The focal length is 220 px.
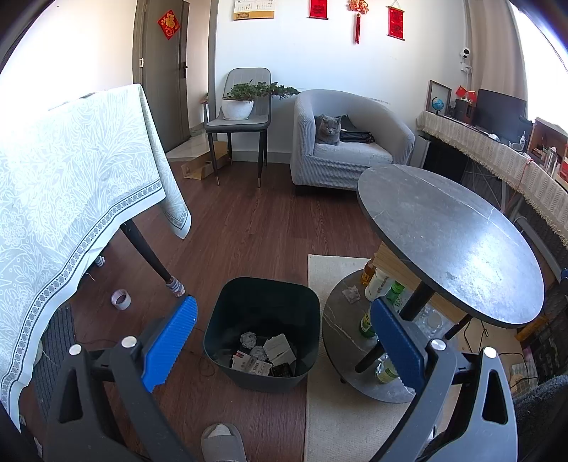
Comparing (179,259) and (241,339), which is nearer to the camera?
(241,339)

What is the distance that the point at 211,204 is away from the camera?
1254 mm

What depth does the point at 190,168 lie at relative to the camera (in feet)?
5.192

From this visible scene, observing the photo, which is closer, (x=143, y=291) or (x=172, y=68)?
(x=143, y=291)

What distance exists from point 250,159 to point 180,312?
185.6 cm

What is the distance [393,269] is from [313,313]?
7.82 inches

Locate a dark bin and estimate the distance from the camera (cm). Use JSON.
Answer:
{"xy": [264, 309], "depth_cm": 56.4}

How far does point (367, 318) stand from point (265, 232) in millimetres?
689

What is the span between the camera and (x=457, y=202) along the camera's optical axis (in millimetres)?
363

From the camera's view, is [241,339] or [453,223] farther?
[241,339]

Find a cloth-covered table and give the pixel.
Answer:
(71, 198)

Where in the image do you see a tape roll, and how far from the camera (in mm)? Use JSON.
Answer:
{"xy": [120, 299], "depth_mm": 677}

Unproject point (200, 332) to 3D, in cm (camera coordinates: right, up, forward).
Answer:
(-27.5, -32.8, 64.7)

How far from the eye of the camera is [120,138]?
12.17 inches

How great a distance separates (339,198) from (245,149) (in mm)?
928

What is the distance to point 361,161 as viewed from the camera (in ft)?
3.644

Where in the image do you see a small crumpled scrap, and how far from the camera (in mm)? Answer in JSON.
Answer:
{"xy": [351, 294], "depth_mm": 640}

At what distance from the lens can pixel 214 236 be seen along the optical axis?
1030mm

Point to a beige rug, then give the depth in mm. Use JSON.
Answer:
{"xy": [340, 419], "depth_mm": 435}

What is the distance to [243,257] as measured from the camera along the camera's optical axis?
0.931m

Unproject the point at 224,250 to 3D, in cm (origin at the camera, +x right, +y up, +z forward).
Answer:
(-26.1, -6.9, 96.1)

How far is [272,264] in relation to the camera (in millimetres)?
910

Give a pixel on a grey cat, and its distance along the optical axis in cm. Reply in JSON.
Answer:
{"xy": [328, 129], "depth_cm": 102.1}
